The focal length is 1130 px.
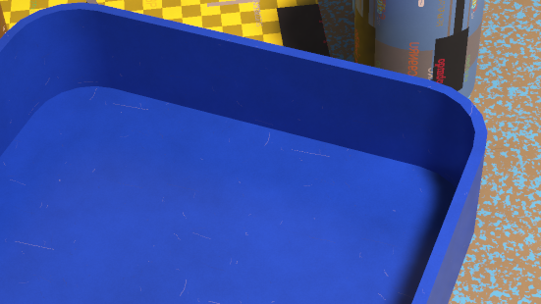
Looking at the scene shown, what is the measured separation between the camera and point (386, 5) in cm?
62.7

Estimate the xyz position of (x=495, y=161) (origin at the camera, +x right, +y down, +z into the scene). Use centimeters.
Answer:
(13.1, 0.5, 65.9)

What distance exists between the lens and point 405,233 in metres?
0.620

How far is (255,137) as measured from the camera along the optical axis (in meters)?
0.677

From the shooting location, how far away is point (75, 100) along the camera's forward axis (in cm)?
70.7

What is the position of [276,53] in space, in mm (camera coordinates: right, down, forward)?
(3, -56, 636)

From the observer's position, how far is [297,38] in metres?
0.744

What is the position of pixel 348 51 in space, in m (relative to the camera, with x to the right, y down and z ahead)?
(0.050, -0.065, 0.733)

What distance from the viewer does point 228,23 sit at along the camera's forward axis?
758mm

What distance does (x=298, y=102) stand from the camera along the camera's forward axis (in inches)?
25.85

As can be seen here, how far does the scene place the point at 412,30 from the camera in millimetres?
631

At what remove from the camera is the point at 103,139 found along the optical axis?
68.1 centimetres
